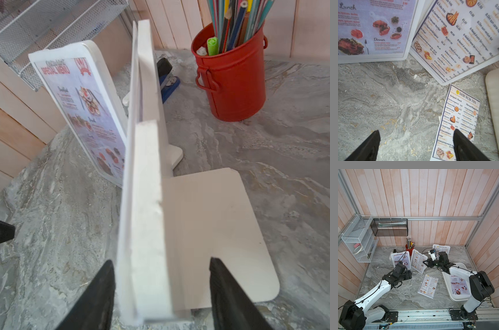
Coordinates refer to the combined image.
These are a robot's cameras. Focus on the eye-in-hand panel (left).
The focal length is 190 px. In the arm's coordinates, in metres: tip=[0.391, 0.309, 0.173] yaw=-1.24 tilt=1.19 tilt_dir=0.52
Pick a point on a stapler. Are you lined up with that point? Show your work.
Stapler: at (168, 82)
Where the gripper would land if it went straight down: (165, 270)
Offset right in the image ≈ -0.052 m
Offset up in the image ≈ 0.391 m
Image right, in the arm's axes = (cos(yaw), sin(yaw)) = (cos(-1.24), sin(-1.24)) = (0.325, -0.946)
Image up, in the arm's axes = (-sin(yaw), cos(yaw)) = (0.946, 0.325)
Move = offset right × image right + offset up × image up = -0.052 × (0.325, -0.946) + 0.391 × (0.946, 0.325) = (0.353, 0.176) m
Goal = tip + move = (0.391, 0.309) + (0.353, 0.176) = (0.744, 0.485) m
Length of the move = √(0.353² + 0.176²) = 0.394 m
Lined up (within 0.02 m)? 0.394 ≥ 0.02, so no
